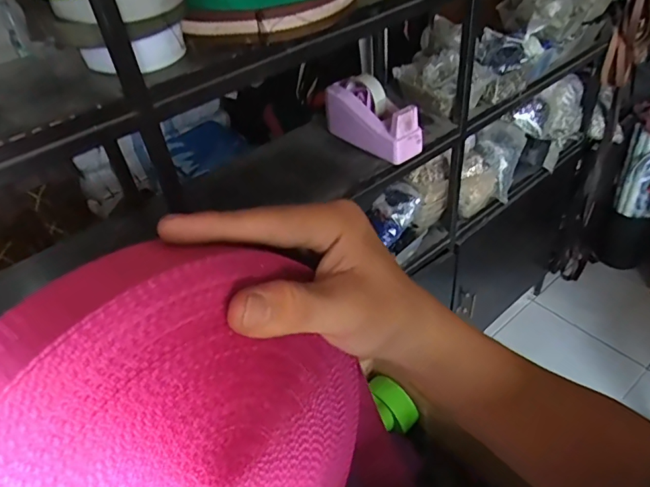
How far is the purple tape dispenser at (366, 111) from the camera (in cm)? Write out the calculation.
Edges: (325, 92), (422, 140)
True span ~ 19.3 cm
Span in the image = sqrt((422 - 325)**2 + (140 - 92)**2) = 108 px
Focal length ~ 490 px
Depth = focal length * true span / span in the image = 490 * 19.3 / 108 = 87.6 cm
